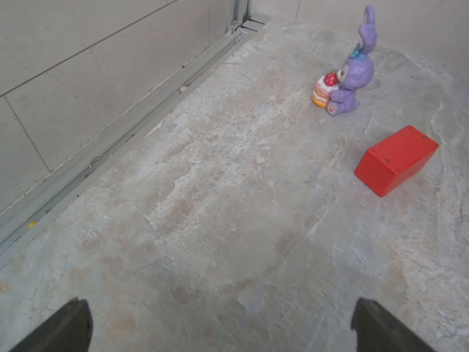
Please estimate how far the red block lies ahead of the gripper tips along its pointing axis. Measure in centimetres. No need to be exact. Return JSON.

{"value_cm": 12}

Looking at the image, how far left or right of the fingertips is the red block? Measure in centimetres. No need to be exact. Return JSON. Count right as positive.

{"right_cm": 13}

